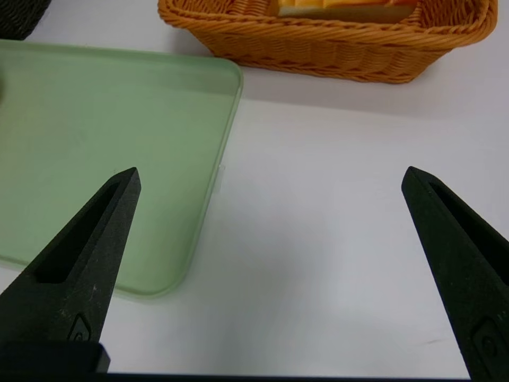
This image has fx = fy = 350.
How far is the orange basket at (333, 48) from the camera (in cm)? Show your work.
Physical span ≈ 25.0 cm
Edges: (201, 41), (477, 41)
Span in pixels = 477 - 201 = 276 px
Distance = focal length * physical span / span in pixels = 350 * 25.0 / 276 = 31.7 cm
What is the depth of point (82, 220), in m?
0.089
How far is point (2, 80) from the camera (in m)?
0.433
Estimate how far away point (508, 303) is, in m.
0.068
